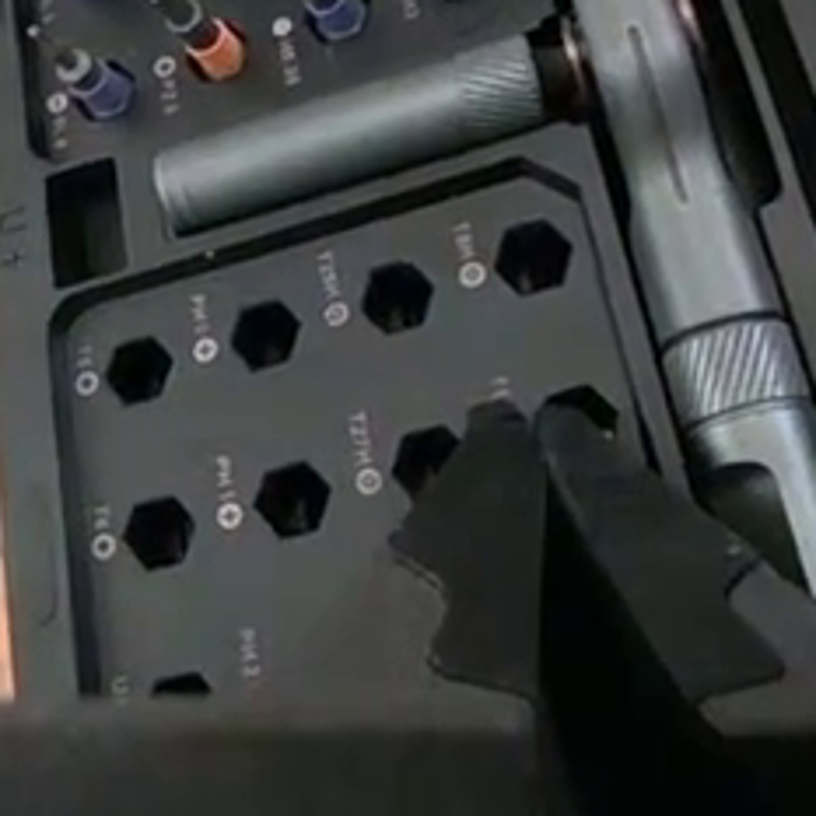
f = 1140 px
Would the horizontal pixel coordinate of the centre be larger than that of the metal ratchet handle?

No

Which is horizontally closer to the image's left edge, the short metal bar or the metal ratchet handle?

The short metal bar

